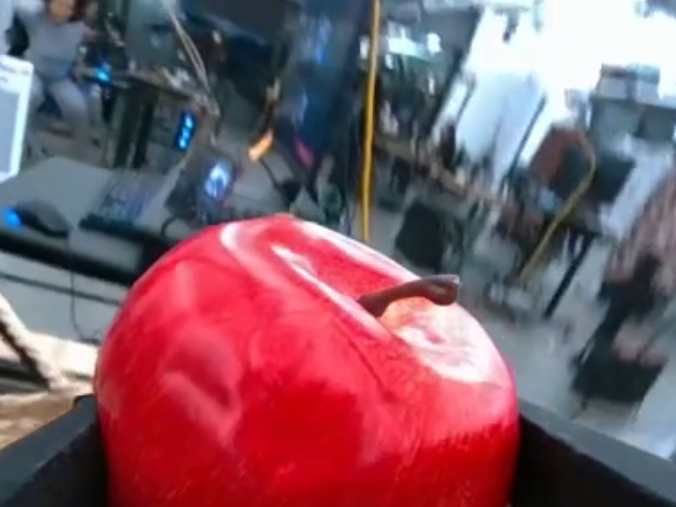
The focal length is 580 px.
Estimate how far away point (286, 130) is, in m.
1.18
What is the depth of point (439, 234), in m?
5.27
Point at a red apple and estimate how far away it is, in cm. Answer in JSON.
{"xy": [309, 415], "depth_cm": 7.8}
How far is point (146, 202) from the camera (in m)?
1.26
